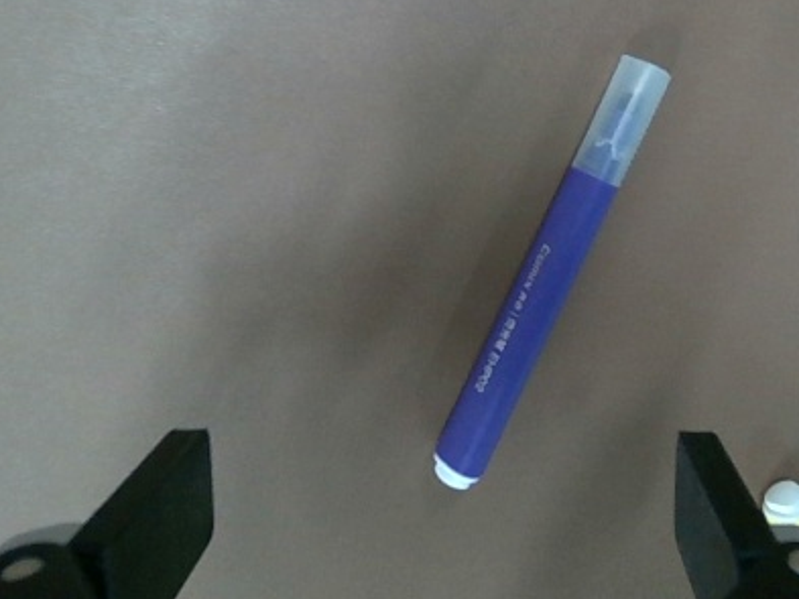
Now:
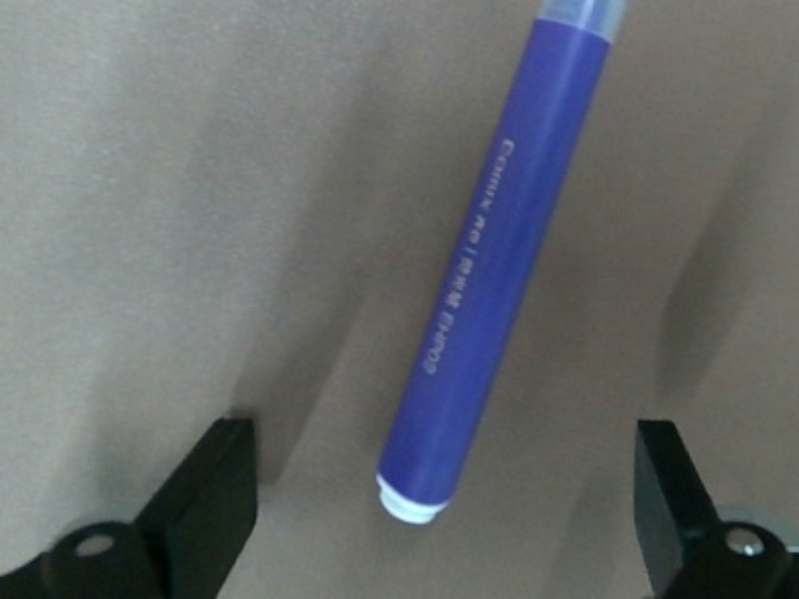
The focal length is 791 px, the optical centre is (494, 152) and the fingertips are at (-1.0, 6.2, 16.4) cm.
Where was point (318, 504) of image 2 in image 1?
[377, 472]
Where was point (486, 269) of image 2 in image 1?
[524, 327]
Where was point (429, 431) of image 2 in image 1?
[475, 430]
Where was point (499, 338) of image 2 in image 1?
[526, 372]
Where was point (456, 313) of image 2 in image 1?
[501, 354]
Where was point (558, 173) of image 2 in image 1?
[576, 270]
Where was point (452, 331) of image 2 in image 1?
[497, 366]
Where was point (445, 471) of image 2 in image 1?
[482, 457]
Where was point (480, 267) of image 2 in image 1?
[520, 325]
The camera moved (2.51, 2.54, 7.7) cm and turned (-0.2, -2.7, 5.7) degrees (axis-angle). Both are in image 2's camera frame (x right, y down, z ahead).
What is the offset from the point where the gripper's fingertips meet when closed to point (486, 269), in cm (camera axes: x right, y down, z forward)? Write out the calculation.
Match in image 1: (524, 327)
Lens distortion: small
Without the rotation = (524, 327) rotated by (0.2, 2.7, -5.7) degrees = (578, 319)
Disparity in x = 578 - 486 = 92 px
Pixels from centre = 578 - 494 = 84 px
Depth = (focal length * move right - pixels from centre * move ahead) / disparity = (791 * 2.51 - 84 * 7.7) / 92 = (1985.41 - 646.8) / 92 = 1338.61 / 92 = 14.6 cm
Right of the camera = (x - centre x) * depth / focal length = (486 - 494) * 14.6 / 791 = -0.1 cm
Down from the camera = (y - centre y) * depth / focal length = (269 - 152) * 14.6 / 791 = 2.2 cm
From the fingertips = (right, down, depth) - fingertips = (-0.1, 2.2, 14.6) - (-1.0, 6.2, 16.4) = (0.9, -4.0, -1.8) cm
Would closing now pinch that exact spot? no
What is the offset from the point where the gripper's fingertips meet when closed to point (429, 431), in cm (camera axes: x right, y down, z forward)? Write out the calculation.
Match in image 1: (475, 430)
Lens distortion: small
Without the rotation = (475, 430) rotated by (0.2, 2.7, -5.7) degrees = (540, 426)
Disparity in x = 540 - 429 = 111 px
Pixels from centre = 540 - 494 = 46 px
Depth = (focal length * move right - pixels from centre * move ahead) / disparity = (791 * 2.51 - 46 * 7.7) / 111 = (1985.41 - 354.2) / 111 = 1631.21 / 111 = 14.7 cm
Right of the camera = (x - centre x) * depth / focal length = (429 - 494) * 14.7 / 791 = -1.2 cm
Down from the camera = (y - centre y) * depth / focal length = (431 - 152) * 14.7 / 791 = 5.2 cm
From the fingertips = (right, down, depth) - fingertips = (-1.2, 5.2, 14.7) - (-1.0, 6.2, 16.4) = (-0.2, -1.0, -1.7) cm
Would closing now pinch that exact spot? maybe
